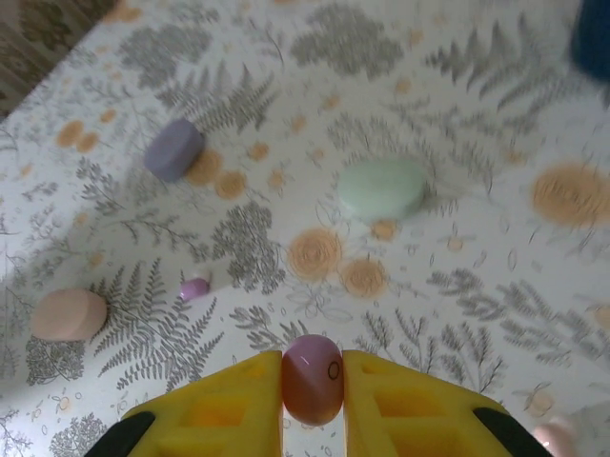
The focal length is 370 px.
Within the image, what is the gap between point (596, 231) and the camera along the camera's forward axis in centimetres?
22.4

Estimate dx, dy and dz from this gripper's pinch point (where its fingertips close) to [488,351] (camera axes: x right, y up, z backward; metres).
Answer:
(0.104, -0.037, -0.122)

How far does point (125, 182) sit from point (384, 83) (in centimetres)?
26.9

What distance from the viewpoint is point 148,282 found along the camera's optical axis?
31.4 centimetres

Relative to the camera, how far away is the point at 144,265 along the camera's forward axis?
322 millimetres

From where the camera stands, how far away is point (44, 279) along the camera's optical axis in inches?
13.93

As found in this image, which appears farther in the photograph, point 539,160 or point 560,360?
point 539,160

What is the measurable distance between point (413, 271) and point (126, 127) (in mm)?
349

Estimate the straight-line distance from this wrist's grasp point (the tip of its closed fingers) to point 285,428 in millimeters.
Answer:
167

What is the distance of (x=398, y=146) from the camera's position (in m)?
0.292

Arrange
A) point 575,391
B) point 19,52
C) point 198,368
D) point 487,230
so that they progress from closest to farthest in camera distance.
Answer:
point 575,391, point 487,230, point 198,368, point 19,52

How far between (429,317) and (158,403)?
0.197 metres

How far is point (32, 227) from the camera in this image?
39.2cm

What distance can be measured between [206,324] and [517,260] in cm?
21.9

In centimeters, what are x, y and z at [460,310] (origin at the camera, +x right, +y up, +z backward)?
(9.5, -5.1, -22.9)

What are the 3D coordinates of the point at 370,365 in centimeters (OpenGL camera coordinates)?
(1.4, -3.0, -8.2)

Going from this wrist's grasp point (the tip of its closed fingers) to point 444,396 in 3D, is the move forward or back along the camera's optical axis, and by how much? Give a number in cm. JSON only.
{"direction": "back", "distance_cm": 2.6}

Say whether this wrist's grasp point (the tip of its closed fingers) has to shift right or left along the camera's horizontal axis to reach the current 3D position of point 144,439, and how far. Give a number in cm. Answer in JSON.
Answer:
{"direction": "left", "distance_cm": 2.6}

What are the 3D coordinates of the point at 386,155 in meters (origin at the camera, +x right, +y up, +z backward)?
(0.062, 0.057, -0.293)

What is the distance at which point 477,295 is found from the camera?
0.230m

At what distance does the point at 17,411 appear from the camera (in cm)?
30.0

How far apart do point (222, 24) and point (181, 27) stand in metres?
0.064

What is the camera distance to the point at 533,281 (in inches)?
8.79

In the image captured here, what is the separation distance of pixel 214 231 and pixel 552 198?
0.249m

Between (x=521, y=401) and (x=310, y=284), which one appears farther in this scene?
(x=310, y=284)

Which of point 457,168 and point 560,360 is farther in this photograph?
point 457,168

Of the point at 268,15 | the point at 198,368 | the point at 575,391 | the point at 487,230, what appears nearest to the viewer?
the point at 575,391
